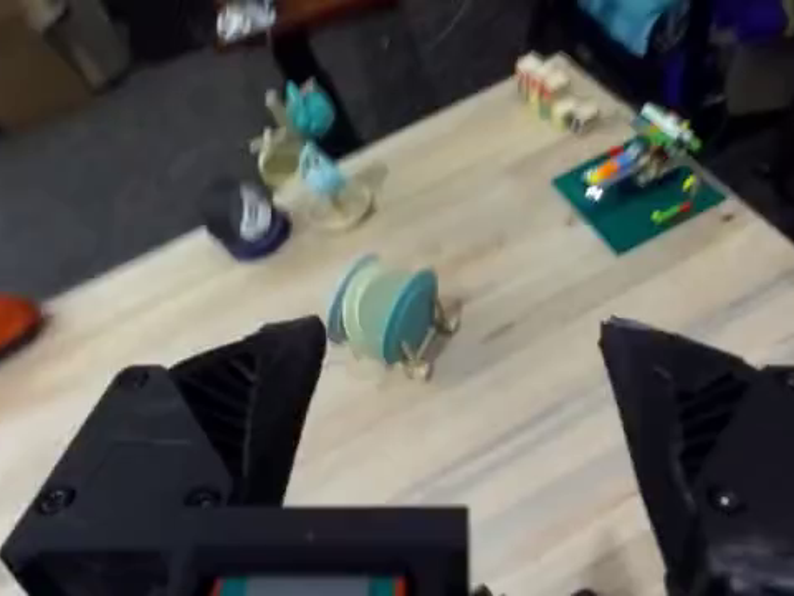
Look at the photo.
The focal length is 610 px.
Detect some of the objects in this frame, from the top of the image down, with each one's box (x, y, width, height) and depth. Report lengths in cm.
- blue wooden toy figure: [285, 79, 51, 62]; 75.2 cm
- blue wooden toy figure: [299, 141, 75, 89]; 86.9 cm
- dark blue round object: [202, 177, 89, 83]; 85.6 cm

